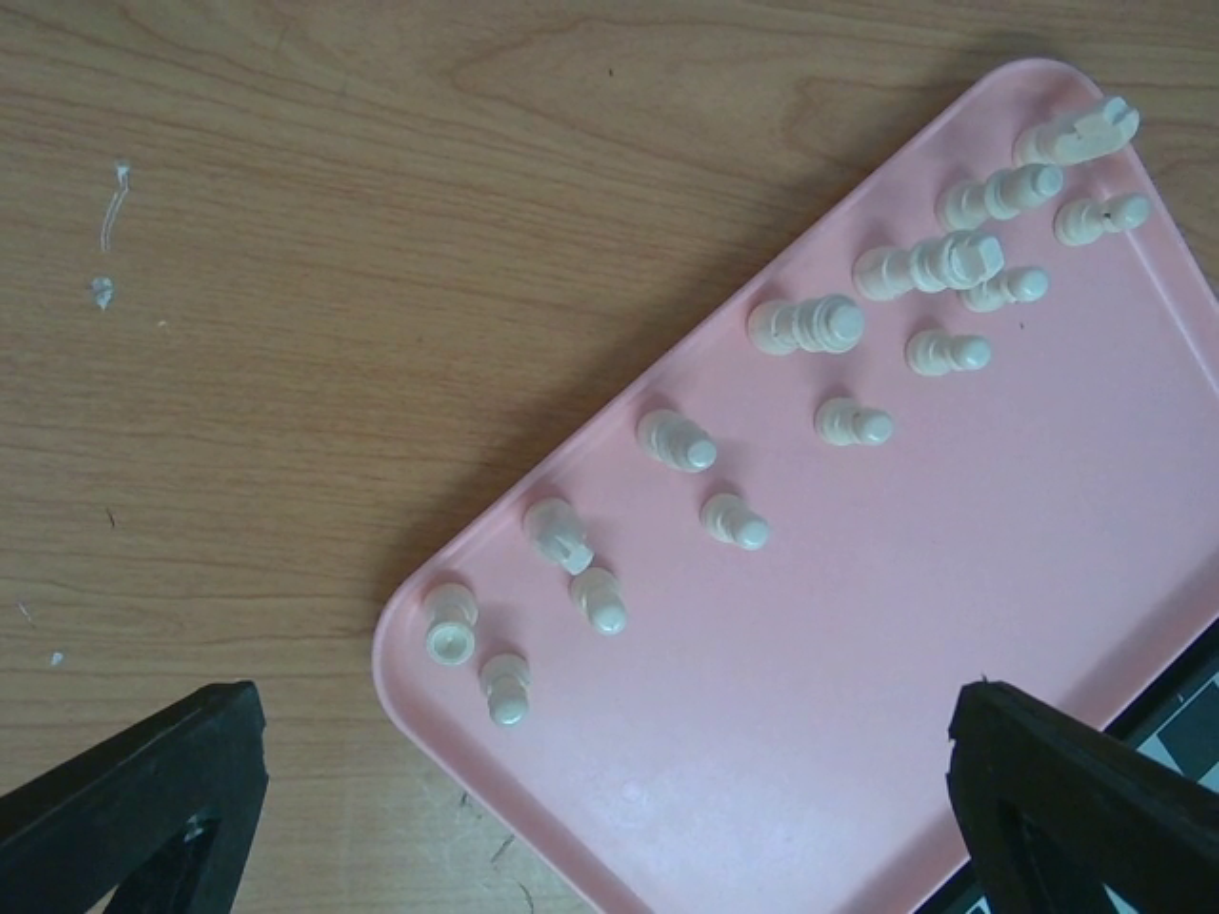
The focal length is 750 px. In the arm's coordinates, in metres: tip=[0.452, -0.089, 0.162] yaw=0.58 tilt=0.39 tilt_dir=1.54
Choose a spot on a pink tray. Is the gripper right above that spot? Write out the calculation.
Pink tray: at (738, 753)
Going straight down, the gripper lands at: (504, 521)
Gap right in the image: about 0.081 m
Gap up in the image: about -0.088 m
Image right, in the arm's axes = (cos(yaw), sin(yaw)) = (cos(0.58), sin(0.58)) = (0.836, 0.548)
Image up, in the arm's axes = (-sin(yaw), cos(yaw)) = (-0.548, 0.836)
Move = gap right * image right + gap up * image up = 0.081 * (0.836, 0.548) + (-0.088) * (-0.548, 0.836) = (0.116, -0.029) m
Target = tip + move = (0.452, -0.089) + (0.116, -0.029) = (0.568, -0.118) m
Distance to move = sqrt(0.116^2 + (-0.029)^2) = 0.120 m
Lined up (within 0.02 m)? 0.120 >= 0.02, so no
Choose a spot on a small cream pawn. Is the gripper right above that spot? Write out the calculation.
Small cream pawn: at (934, 351)
Going straight down, the gripper lands at: (504, 521)
Gap right in the image: about 0.142 m
Gap up in the image: about 0.053 m
Image right, in the arm's axes = (cos(yaw), sin(yaw)) = (cos(0.58), sin(0.58)) = (0.836, 0.548)
Image up, in the arm's axes = (-sin(yaw), cos(yaw)) = (-0.548, 0.836)
Move = gap right * image right + gap up * image up = 0.142 * (0.836, 0.548) + 0.053 * (-0.548, 0.836) = (0.090, 0.122) m
Target = tip + move = (0.452, -0.089) + (0.090, 0.122) = (0.542, 0.033) m
Distance to move = sqrt(0.090^2 + 0.122^2) = 0.152 m
Lined up (within 0.02 m)? 0.152 >= 0.02, so no
